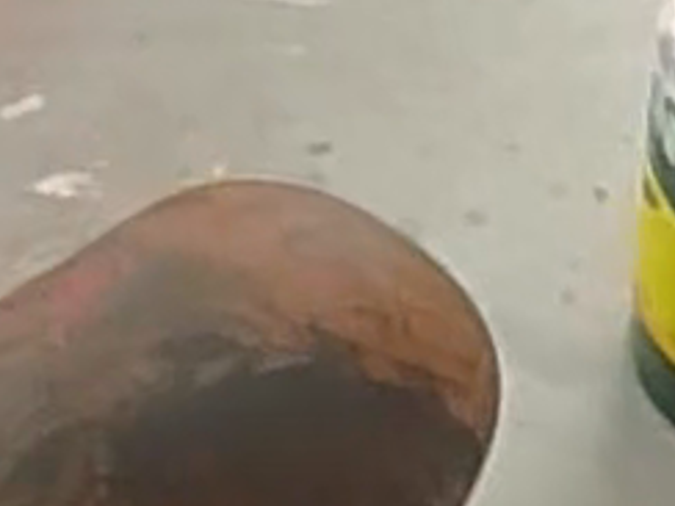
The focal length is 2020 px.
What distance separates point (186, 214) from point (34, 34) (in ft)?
2.503

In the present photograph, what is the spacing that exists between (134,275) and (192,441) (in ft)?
0.164

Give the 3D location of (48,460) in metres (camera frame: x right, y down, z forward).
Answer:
(-0.066, 0.047, 0.468)

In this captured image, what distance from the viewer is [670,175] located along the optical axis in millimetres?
902

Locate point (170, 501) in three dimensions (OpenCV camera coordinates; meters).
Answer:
(-0.038, 0.056, 0.465)

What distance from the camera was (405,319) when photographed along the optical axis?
0.502m

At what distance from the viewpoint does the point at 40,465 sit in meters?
0.468

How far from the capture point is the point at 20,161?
1176mm

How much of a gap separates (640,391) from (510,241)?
147mm

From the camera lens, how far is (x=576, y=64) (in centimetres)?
122.7

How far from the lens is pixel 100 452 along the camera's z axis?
46.8cm

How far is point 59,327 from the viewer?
1.618ft

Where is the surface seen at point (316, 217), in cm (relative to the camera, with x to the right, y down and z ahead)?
(-0.5, -0.9, 51.2)

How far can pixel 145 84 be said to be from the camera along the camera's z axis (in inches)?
47.90

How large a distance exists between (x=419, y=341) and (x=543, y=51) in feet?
2.481

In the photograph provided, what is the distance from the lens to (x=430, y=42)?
1.234 meters
